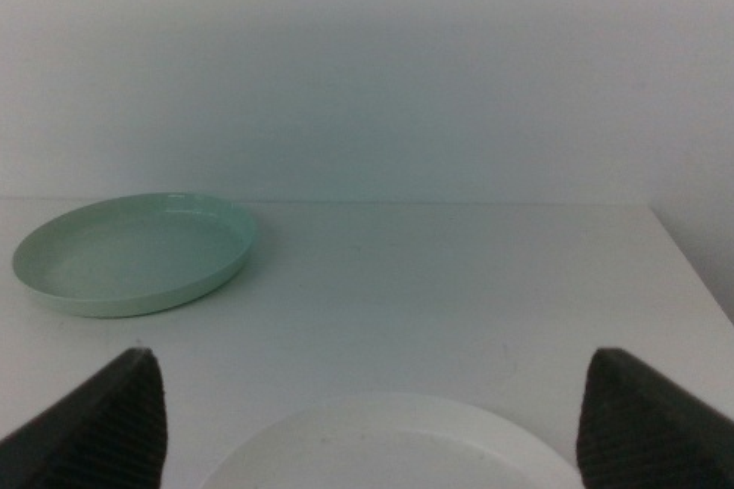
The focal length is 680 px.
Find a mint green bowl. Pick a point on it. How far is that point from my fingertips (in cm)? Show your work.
Where the fingertips would meet: pixel (369, 406), depth ≈ 11.9 cm
Mint green bowl: pixel (136, 253), depth ≈ 57.2 cm
Ahead = object depth − fingertip depth = 57.2 − 11.9 = 45.3 cm
Right of the fingertips ≈ -16.6 cm
Down from the fingertips ≈ -0.5 cm
Total distance = √(ahead² + right² + down²) = √(45.3² + (-16.6)² + (-0.5)²) = 48.2 cm
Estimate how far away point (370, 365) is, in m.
0.43
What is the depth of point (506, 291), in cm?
51.0
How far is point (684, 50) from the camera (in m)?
0.57
